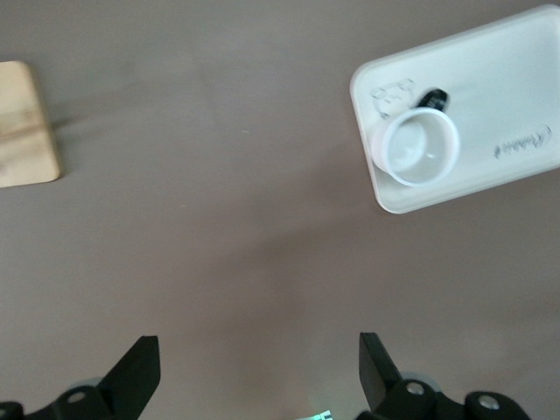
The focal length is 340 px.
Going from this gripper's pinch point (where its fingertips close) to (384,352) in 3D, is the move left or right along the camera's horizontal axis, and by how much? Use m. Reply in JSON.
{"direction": "right", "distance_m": 0.050}

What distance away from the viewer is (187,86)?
0.464 metres

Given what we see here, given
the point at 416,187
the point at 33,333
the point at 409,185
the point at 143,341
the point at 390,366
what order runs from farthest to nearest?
the point at 33,333, the point at 416,187, the point at 409,185, the point at 143,341, the point at 390,366

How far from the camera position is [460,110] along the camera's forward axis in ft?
1.592

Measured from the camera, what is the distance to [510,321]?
0.580 metres

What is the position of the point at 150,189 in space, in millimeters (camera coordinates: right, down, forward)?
(-195, -36, 499)

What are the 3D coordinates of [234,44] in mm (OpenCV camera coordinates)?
(-64, -228, 453)

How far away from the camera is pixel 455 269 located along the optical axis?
55.0cm

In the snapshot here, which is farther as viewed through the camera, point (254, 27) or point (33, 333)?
point (33, 333)

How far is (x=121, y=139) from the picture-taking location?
0.479m

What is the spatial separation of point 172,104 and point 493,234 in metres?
0.526

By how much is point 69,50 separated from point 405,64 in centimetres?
45.4

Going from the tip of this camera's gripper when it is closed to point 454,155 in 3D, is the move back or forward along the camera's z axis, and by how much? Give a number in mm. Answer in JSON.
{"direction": "forward", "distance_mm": 254}

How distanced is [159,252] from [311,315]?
0.264m

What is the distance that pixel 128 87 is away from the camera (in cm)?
46.2

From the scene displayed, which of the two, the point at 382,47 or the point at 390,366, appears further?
the point at 382,47

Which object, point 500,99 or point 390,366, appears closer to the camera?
point 390,366

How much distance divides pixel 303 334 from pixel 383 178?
289 mm

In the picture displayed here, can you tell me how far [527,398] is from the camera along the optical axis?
0.623 metres

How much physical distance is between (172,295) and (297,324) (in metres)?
0.209

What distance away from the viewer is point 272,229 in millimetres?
522

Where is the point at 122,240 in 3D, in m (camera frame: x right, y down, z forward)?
(-0.246, 0.040, 0.517)

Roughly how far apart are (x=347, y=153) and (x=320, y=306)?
0.825ft

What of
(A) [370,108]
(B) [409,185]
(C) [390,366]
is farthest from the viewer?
(A) [370,108]

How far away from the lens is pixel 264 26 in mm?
449

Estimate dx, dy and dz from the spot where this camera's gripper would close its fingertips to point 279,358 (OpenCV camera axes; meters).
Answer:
(0.005, 0.186, 0.417)

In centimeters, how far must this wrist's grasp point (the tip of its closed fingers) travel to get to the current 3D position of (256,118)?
37.2
